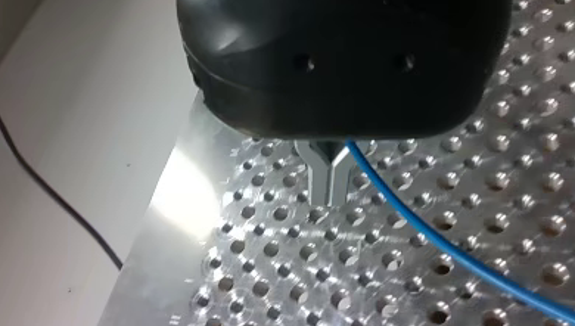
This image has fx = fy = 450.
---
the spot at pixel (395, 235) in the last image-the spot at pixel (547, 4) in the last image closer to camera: spot at pixel (395, 235) in the last image
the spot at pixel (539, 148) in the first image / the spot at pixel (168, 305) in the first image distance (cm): 18.9
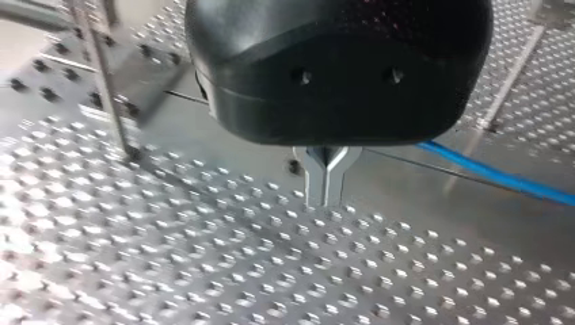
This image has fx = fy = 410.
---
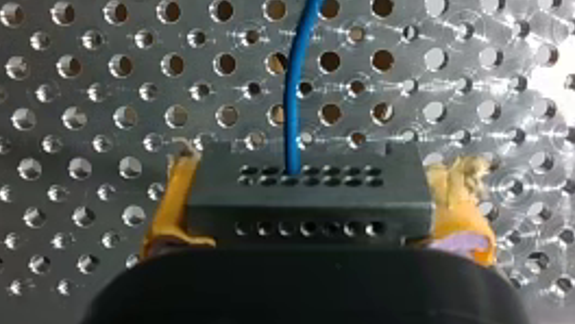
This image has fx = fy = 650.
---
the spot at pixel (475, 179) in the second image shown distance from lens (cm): 33.9
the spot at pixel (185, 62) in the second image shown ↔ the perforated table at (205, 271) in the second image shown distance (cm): 22.3
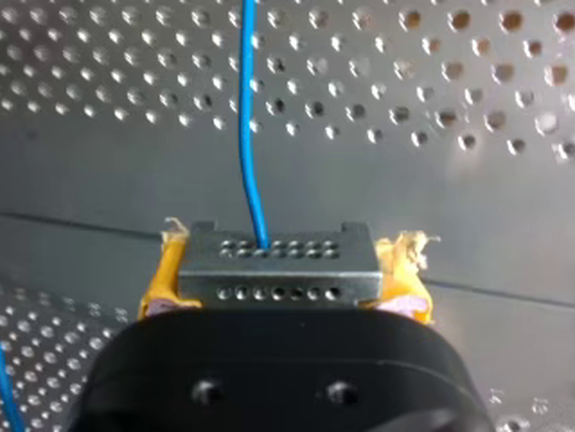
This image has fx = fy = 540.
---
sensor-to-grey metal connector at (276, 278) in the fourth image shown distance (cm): 10.9
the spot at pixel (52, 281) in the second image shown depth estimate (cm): 24.3
